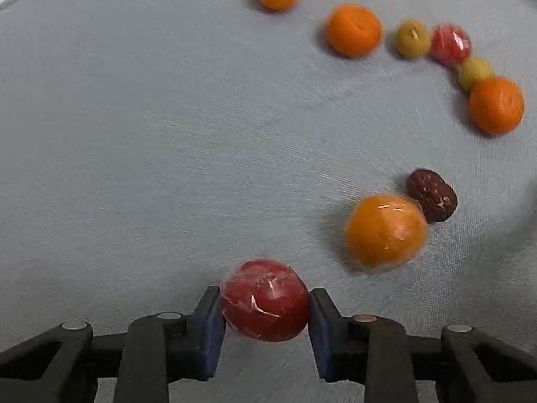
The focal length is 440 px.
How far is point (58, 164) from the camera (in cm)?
22.8
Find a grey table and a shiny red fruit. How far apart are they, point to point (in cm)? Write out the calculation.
Grey table: at (78, 154), depth ~ 23.1 cm
Shiny red fruit: at (266, 300), depth ~ 13.2 cm
Offset across the image ~ 12.2 cm
Depth offset = 23.1 - 13.2 = 9.9 cm
Distance = sqrt(offset across the image**2 + depth offset**2) = sqrt(12.2**2 + 9.9**2) = 15.7 cm
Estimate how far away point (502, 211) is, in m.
0.224
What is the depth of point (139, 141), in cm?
23.7
